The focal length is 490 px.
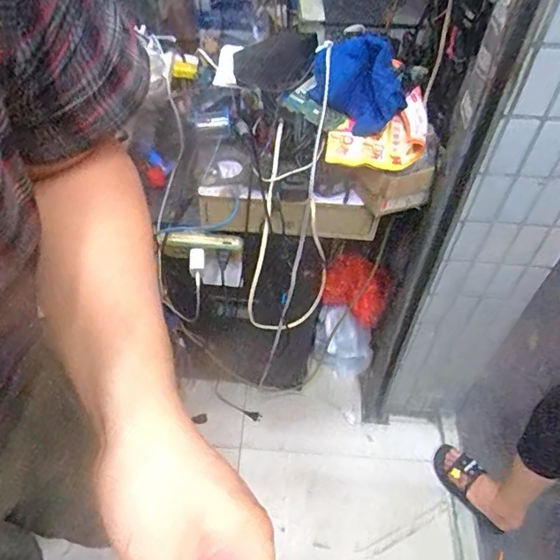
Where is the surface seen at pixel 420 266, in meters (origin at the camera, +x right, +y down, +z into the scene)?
(0.318, -0.031, 1.117)

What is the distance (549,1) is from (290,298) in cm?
69.1

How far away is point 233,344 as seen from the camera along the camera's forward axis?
117.1cm

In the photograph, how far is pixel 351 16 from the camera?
3.881 ft

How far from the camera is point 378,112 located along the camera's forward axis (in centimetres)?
82.2

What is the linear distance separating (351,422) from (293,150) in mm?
872

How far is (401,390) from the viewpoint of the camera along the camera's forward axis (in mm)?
1356

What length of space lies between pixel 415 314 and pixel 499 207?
0.398 metres

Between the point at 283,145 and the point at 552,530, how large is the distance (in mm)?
1276

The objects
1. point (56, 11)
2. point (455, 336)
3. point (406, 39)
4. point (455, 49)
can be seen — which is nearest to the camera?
point (56, 11)

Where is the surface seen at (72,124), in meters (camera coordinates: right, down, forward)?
(-0.119, -0.090, 0.285)

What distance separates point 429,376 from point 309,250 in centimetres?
54.1

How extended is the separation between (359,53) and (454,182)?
0.275 meters

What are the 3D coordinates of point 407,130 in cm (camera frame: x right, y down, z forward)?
(21.0, -24.6, 81.4)

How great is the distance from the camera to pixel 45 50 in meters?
0.247

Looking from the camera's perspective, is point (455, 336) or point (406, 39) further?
point (455, 336)

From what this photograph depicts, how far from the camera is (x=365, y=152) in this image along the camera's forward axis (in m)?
0.810

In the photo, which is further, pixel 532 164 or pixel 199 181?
pixel 199 181

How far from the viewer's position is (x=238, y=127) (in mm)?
922

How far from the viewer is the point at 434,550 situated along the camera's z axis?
49.62 inches

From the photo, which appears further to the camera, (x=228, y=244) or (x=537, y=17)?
(x=228, y=244)

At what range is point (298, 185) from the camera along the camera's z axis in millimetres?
867

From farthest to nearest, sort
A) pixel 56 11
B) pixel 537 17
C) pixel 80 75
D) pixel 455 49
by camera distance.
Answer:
1. pixel 455 49
2. pixel 537 17
3. pixel 80 75
4. pixel 56 11
